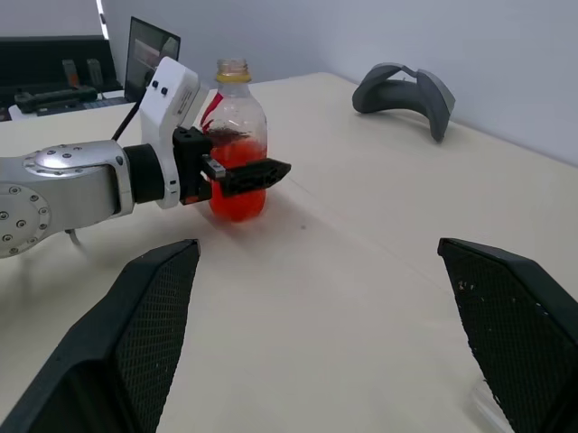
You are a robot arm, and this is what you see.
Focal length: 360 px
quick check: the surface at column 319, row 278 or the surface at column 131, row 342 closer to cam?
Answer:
surface at column 131, row 342
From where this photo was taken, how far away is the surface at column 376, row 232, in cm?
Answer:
37.3
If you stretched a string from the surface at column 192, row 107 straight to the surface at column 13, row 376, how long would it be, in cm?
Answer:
22.4
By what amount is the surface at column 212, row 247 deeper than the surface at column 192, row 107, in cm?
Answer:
4.6
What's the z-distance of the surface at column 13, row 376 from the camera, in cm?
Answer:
22.5
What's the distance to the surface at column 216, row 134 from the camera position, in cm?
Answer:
31.2
